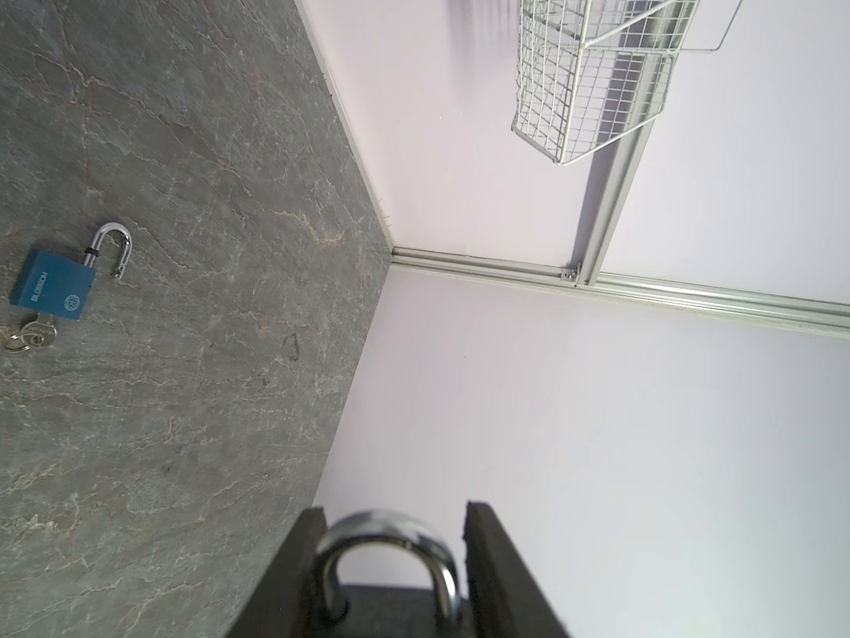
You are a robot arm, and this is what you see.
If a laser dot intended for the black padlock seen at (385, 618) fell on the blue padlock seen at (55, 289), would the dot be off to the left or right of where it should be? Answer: left
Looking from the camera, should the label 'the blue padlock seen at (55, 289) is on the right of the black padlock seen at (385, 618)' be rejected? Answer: yes
